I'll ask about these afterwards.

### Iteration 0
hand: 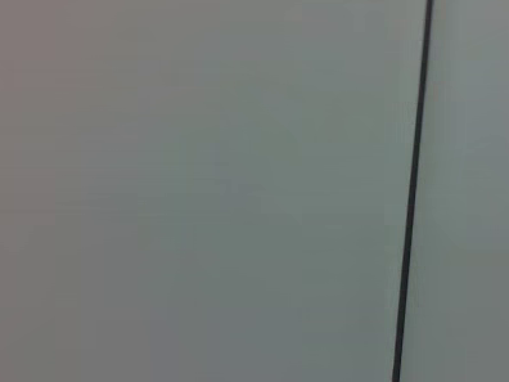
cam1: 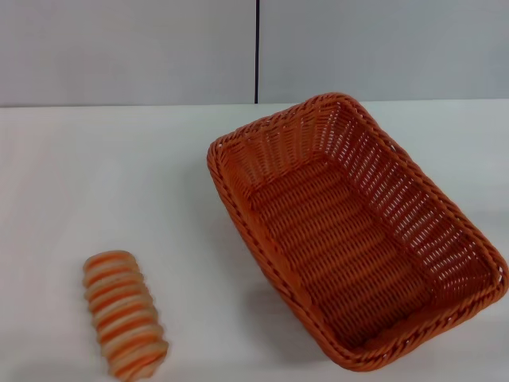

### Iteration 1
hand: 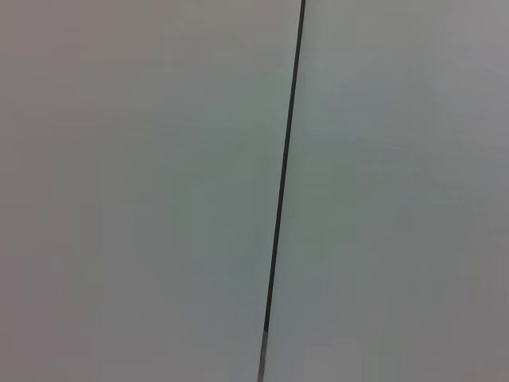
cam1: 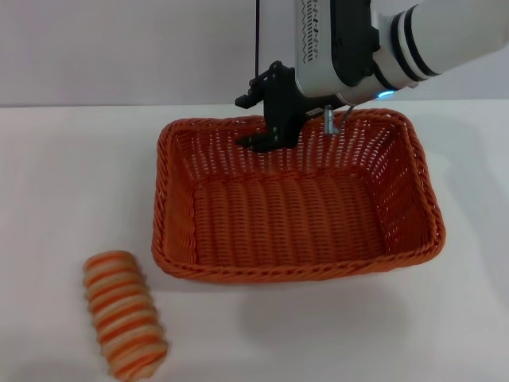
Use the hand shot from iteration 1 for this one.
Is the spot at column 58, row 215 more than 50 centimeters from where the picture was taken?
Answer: No
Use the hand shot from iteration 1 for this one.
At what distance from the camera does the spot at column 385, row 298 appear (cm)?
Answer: 39.0 centimeters

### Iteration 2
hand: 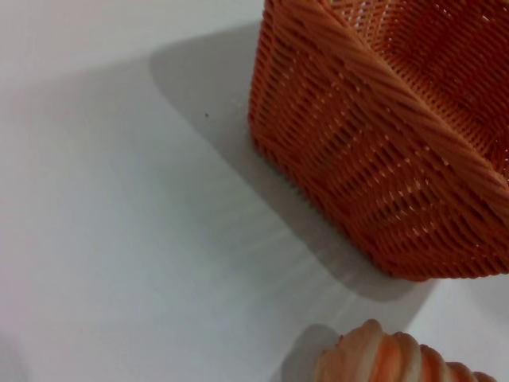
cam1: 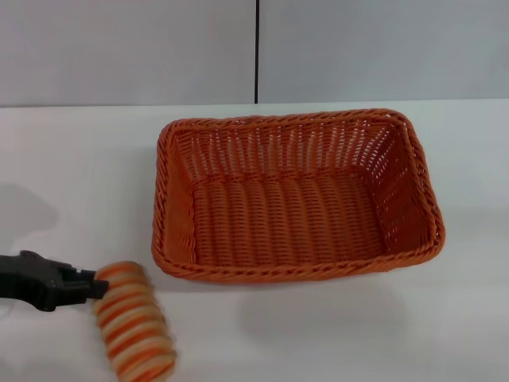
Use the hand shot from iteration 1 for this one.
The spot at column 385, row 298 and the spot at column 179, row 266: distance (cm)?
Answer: 16.7 centimeters
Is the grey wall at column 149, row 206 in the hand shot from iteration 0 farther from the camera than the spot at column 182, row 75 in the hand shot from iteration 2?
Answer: Yes
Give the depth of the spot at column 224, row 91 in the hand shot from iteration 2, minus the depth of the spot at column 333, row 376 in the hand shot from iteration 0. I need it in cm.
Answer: -5.4 centimeters
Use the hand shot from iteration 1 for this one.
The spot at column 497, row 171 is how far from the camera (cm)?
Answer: 41.6 centimeters
